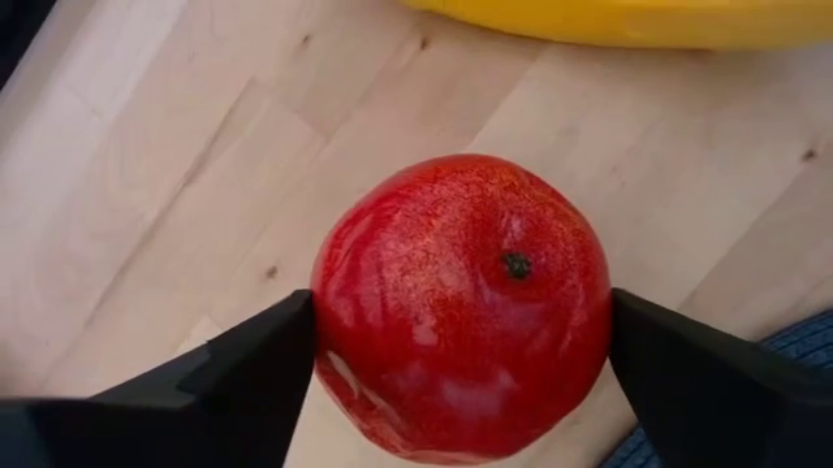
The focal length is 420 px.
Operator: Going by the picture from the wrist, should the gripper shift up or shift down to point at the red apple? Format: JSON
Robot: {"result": "up"}
